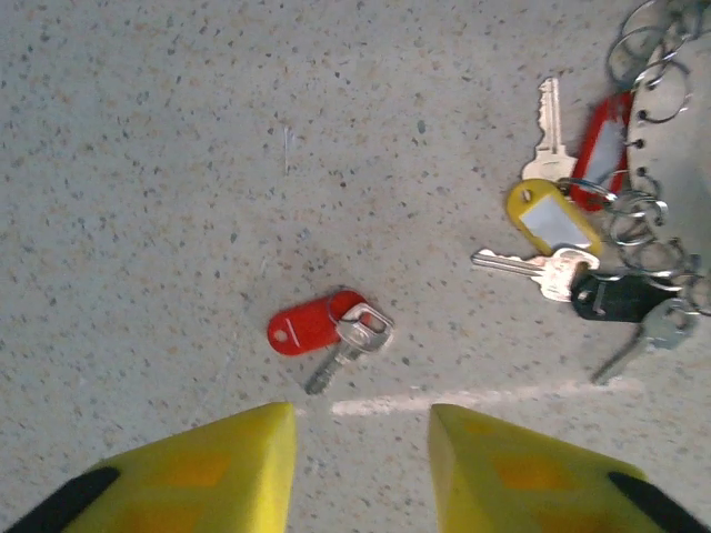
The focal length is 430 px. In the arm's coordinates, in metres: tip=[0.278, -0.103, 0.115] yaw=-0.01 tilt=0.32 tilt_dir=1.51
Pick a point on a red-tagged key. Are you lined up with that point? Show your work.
Red-tagged key: pixel (300, 330)
Going straight down, the gripper lands at: (358, 308)
Error right in the image ≈ -0.027 m
Error up in the image ≈ -0.010 m
Image right, in the arm's axes = (cos(yaw), sin(yaw)) = (cos(-0.01), sin(-0.01)) = (1.000, -0.010)
Image up, in the arm's axes = (-sin(yaw), cos(yaw)) = (0.010, 1.000)
Move = error right × image right + error up × image up = -0.027 × (1.000, -0.010) + (-0.010) × (0.010, 1.000) = (-0.027, -0.010) m
New position = tip + move = (0.278, -0.103) + (-0.027, -0.010) = (0.251, -0.113) m
Length of the move = √((-0.027)² + (-0.010)²) = 0.029 m
Lined up (within 0.02 m)? 0.029 ≥ 0.02, so no
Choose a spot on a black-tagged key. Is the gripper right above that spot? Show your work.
Black-tagged key: pixel (611, 299)
Going straight down, the gripper lands at: (358, 308)
Error right in the image ≈ 0.113 m
Error up in the image ≈ 0.005 m
Image right, in the arm's axes = (cos(yaw), sin(yaw)) = (cos(-0.01), sin(-0.01)) = (1.000, -0.010)
Image up, in the arm's axes = (-sin(yaw), cos(yaw)) = (0.010, 1.000)
Move = error right × image right + error up × image up = 0.113 × (1.000, -0.010) + 0.005 × (0.010, 1.000) = (0.113, 0.004) m
New position = tip + move = (0.278, -0.103) + (0.113, 0.004) = (0.391, -0.099) m
Length of the move = √(0.113² + 0.004²) = 0.113 m
Lined up (within 0.02 m)? 0.113 ≥ 0.02, so no
